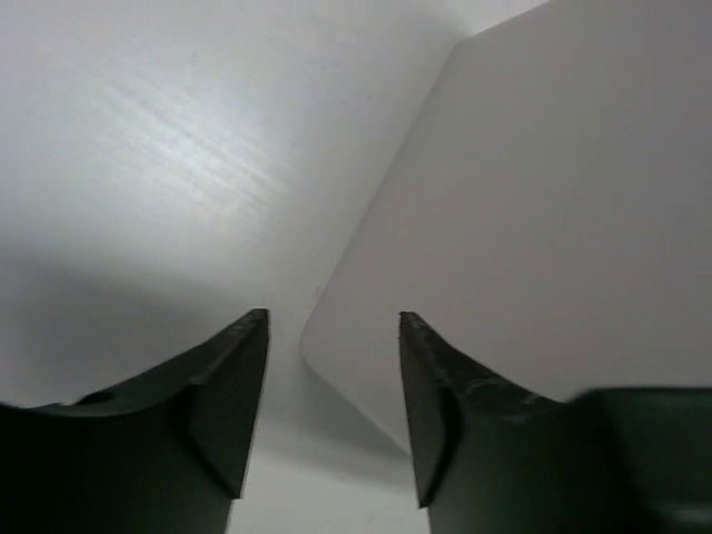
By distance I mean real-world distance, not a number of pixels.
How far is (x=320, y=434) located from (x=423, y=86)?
0.844ft

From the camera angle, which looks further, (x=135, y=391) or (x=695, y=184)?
(x=695, y=184)

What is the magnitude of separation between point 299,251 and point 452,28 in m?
0.196

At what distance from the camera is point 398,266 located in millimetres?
243

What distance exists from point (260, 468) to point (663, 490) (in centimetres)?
29.8

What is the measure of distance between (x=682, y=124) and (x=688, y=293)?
69mm

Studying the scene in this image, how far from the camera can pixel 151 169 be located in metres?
0.237

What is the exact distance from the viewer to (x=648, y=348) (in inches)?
4.80

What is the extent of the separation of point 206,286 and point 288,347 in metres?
0.068

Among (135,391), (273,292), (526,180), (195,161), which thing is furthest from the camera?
(273,292)

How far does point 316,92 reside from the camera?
0.273 metres

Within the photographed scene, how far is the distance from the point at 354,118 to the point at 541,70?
4.54 inches

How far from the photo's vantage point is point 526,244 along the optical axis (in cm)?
17.6

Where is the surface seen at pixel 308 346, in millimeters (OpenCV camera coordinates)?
(-25, 49, 283)

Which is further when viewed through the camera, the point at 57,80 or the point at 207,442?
the point at 57,80

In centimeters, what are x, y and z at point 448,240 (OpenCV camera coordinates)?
(5.0, -1.5, 21.8)

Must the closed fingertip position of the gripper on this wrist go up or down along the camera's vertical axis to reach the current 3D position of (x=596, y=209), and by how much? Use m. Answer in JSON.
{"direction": "up", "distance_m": 0.039}

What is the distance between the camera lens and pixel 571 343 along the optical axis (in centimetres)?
14.2

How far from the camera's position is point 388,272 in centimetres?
24.8

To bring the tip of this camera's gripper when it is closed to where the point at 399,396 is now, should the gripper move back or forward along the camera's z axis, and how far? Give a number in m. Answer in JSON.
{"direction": "forward", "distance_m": 0.050}

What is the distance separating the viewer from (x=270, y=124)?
0.263 m

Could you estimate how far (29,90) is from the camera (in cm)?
20.8

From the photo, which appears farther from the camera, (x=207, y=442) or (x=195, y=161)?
(x=195, y=161)

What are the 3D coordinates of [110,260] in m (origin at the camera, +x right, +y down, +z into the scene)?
(-0.128, -0.006, 0.234)

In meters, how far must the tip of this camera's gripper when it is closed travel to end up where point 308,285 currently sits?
0.142

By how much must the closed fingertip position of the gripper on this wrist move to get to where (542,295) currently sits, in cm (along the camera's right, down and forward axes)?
(7.7, -0.8, 1.0)

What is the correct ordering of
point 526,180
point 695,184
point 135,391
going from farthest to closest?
point 526,180 → point 695,184 → point 135,391
